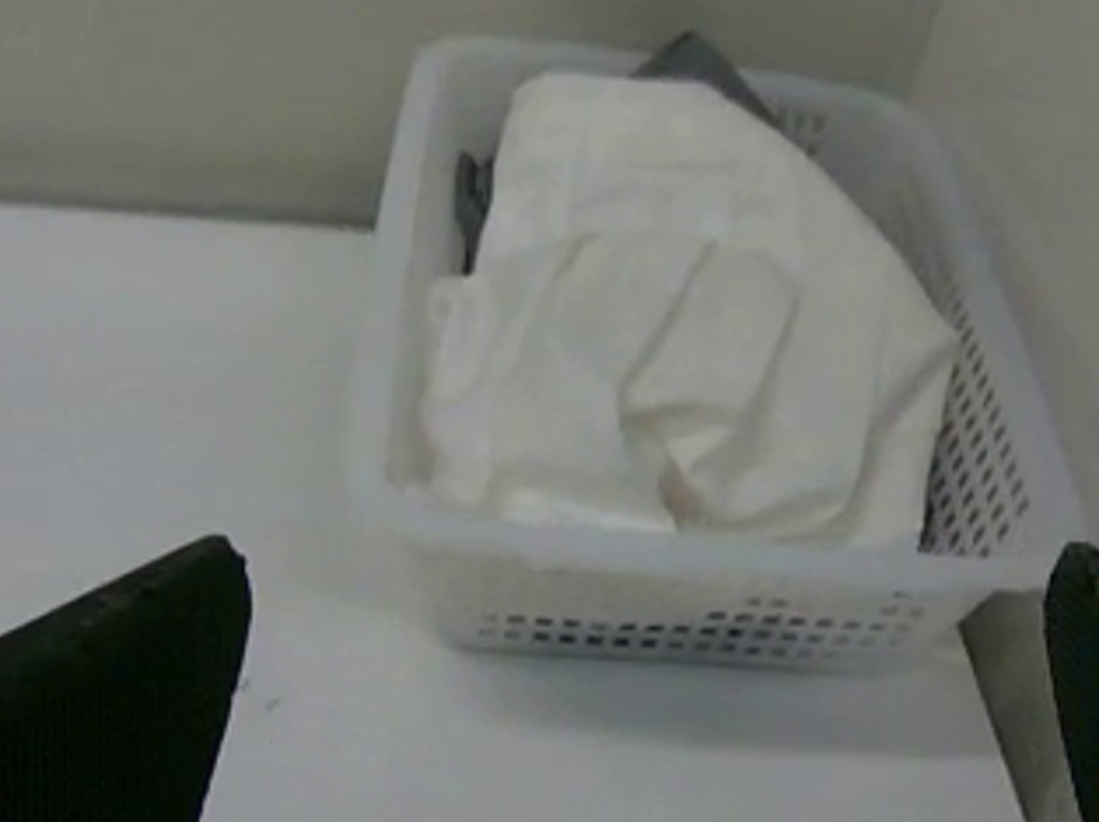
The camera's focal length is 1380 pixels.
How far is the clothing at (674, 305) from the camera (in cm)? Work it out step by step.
Actual size ~ 22.1 cm
Edge pixels: (432, 285), (948, 329)
Apparent size = sqrt((948 - 432)**2 + (329 - 285)**2) = 518 px
Depth = focal length * actual size / apparent size = 1380 * 22.1 / 518 = 58.9 cm
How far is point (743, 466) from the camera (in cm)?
53.0
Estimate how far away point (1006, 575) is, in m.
0.476
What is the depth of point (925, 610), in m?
0.503
